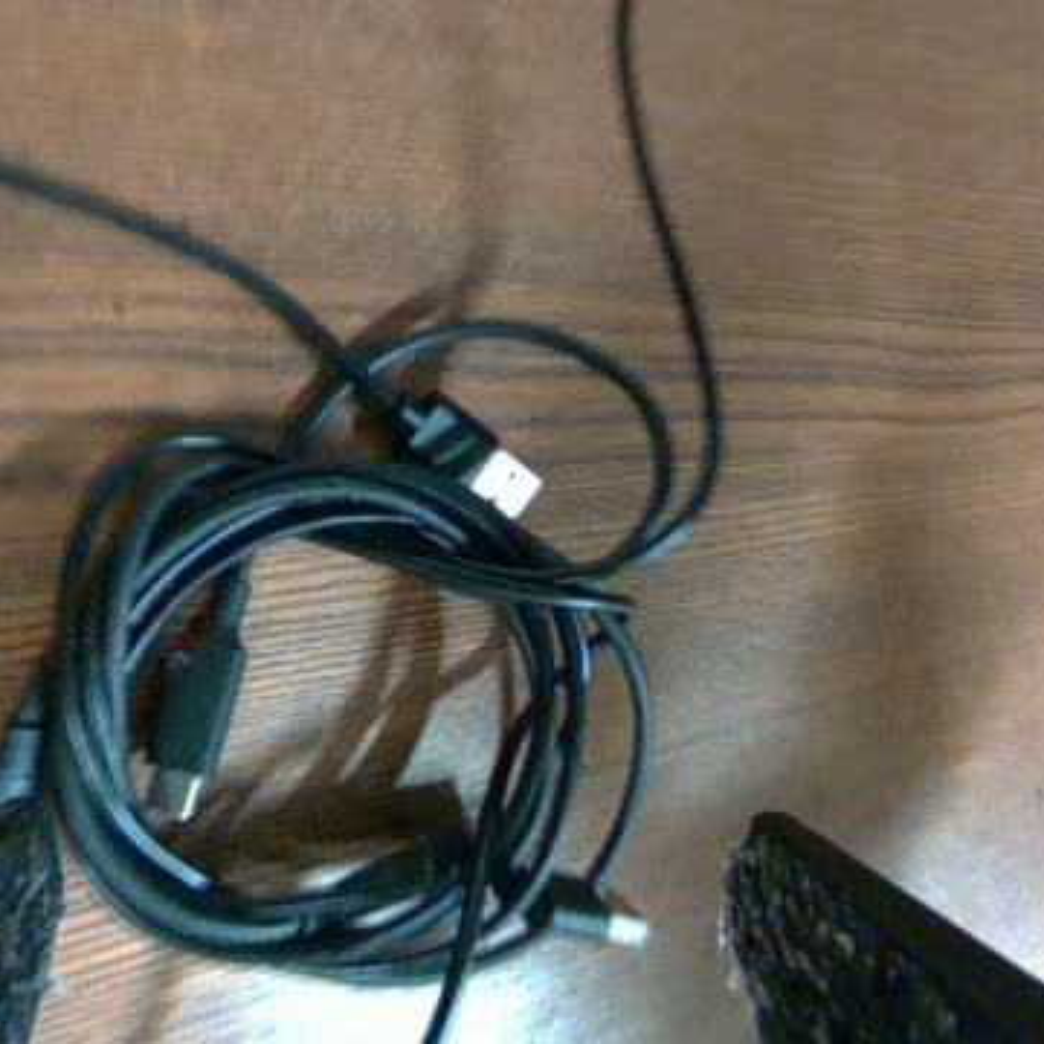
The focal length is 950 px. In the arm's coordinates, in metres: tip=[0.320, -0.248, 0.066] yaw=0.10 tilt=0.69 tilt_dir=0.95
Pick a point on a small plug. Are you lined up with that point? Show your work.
Small plug: at (204, 671)
Going straight down, the gripper lands at: (205, 738)
Gap right in the image ≈ 0.000 m
Gap up in the image ≈ 0.011 m
Image right, in the arm's axes = (cos(yaw), sin(yaw)) = (cos(0.10), sin(0.10)) = (0.995, 0.100)
Image up, in the arm's axes = (-sin(yaw), cos(yaw)) = (-0.100, 0.995)
Move = gap right × image right + gap up × image up = 0.000 × (0.995, 0.100) + 0.011 × (-0.100, 0.995) = (-0.001, 0.011) m
Goal = tip + move = (0.320, -0.248) + (-0.001, 0.011) = (0.319, -0.237) m
Distance to move = √((-0.001)² + 0.011²) = 0.011 m
Lined up (within 0.02 m)? 0.011 < 0.02, so yes
